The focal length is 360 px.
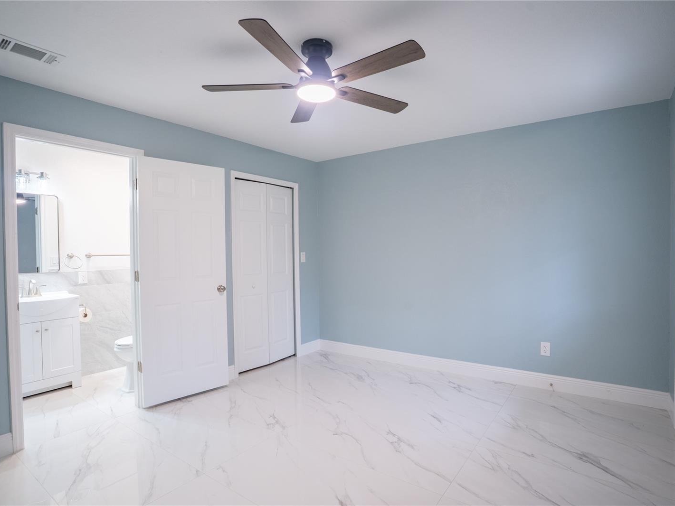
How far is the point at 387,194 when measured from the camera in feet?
14.1

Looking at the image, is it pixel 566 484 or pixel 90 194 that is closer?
pixel 566 484

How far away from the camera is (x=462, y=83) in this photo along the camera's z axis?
2541 millimetres

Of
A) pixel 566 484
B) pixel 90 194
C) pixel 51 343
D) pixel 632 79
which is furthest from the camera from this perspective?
pixel 90 194

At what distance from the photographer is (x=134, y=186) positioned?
3.10 meters

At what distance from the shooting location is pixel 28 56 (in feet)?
7.09

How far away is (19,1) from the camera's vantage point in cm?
170

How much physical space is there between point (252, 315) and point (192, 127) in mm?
2065

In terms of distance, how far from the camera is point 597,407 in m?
2.91

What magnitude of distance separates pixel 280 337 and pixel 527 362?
2.72 metres

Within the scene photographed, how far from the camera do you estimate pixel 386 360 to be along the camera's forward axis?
4296 millimetres

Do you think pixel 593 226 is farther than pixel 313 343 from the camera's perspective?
No

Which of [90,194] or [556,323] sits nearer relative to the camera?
[556,323]

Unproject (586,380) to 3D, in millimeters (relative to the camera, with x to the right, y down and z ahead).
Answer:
(2207, 1131, 3138)

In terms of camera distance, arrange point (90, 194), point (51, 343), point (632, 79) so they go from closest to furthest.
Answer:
point (632, 79), point (51, 343), point (90, 194)

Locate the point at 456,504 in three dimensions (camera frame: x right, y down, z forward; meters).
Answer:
(0.62, 1.30, 1.84)

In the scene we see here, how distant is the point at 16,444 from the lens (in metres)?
2.46

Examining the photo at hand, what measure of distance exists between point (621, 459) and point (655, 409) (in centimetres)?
104

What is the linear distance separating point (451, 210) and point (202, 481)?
3.22m

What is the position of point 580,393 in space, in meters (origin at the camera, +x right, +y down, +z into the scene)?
(2.16, 1.25, 3.15)

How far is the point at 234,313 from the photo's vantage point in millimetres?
3853

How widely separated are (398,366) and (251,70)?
3309mm

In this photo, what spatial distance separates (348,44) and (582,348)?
3.15 m
